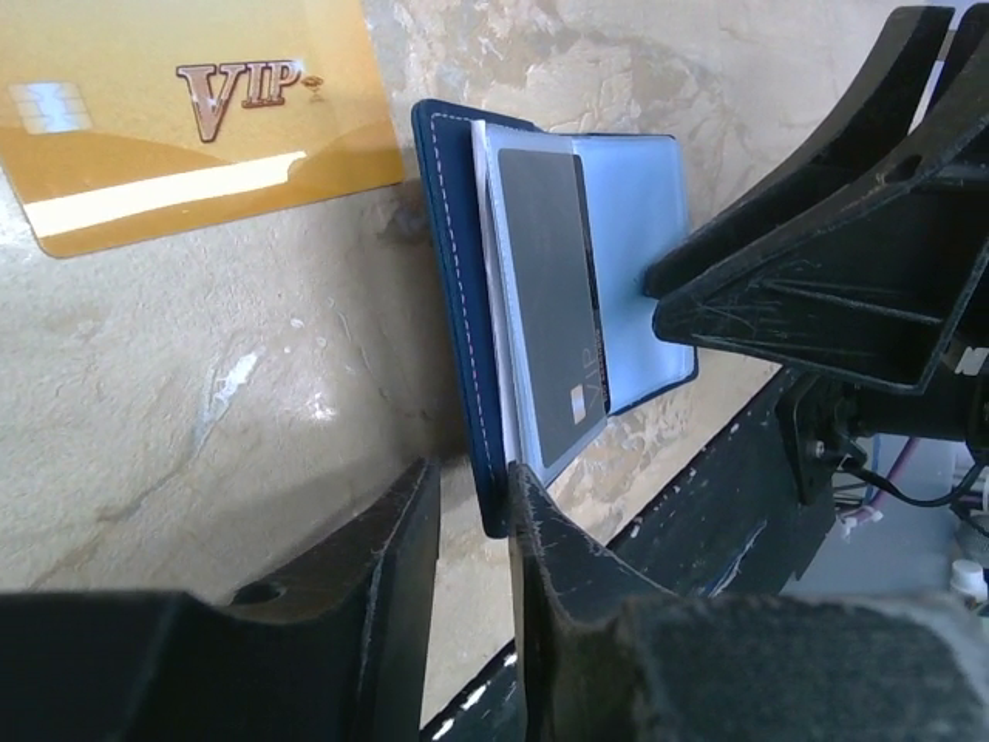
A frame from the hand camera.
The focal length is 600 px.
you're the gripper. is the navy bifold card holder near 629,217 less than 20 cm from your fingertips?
Yes.

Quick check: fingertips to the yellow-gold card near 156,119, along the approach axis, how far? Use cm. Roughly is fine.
About 4 cm.

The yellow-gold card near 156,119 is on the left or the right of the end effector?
Left.

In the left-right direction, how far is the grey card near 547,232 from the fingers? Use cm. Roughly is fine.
Right by 2 cm.

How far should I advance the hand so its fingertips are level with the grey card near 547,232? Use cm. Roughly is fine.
About 6 cm.

